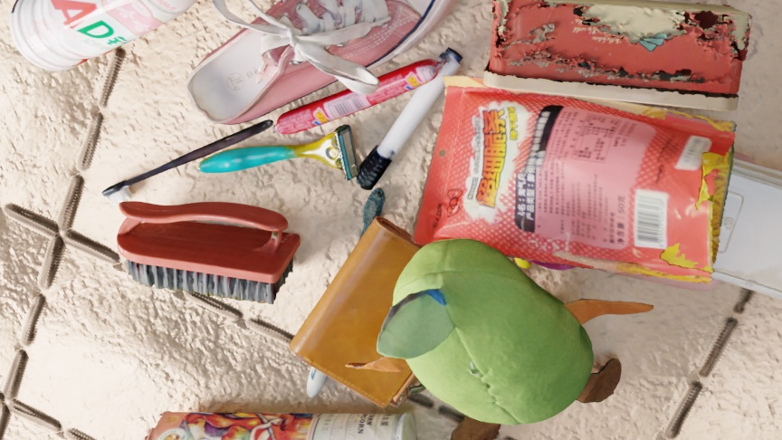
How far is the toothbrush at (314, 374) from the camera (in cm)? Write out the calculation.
Opposite edges: (378, 188), (310, 398)
Actual size across the view ≈ 18.0 cm
Size in pixels = √((378 - 310)² + (398 - 188)²) = 221 px
Focal length ≈ 830 px
Distance from the camera = focal length · actual size / size in pixels = 830 · 18.0 / 221 = 67.6 cm
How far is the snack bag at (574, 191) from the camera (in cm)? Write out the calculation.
Opposite edges: (432, 158), (724, 205)
Actual size across the view ≈ 20.2 cm
Size in pixels = √((724 - 432)² + (205 - 158)²) = 296 px
Distance from the camera = focal length · actual size / size in pixels = 830 · 20.2 / 296 = 56.6 cm
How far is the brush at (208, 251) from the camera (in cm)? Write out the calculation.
Opposite edges: (117, 233), (293, 260)
Actual size across the view ≈ 14.2 cm
Size in pixels = √((293 - 117)² + (260 - 233)²) = 178 px
Distance from the camera = focal length · actual size / size in pixels = 830 · 14.2 / 178 = 66.2 cm
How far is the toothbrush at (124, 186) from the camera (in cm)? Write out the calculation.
Opposite edges: (107, 197), (273, 124)
Actual size across the view ≈ 14.4 cm
Size in pixels = √((273 - 107)² + (197 - 124)²) = 181 px
Distance from the camera = focal length · actual size / size in pixels = 830 · 14.4 / 181 = 66.0 cm
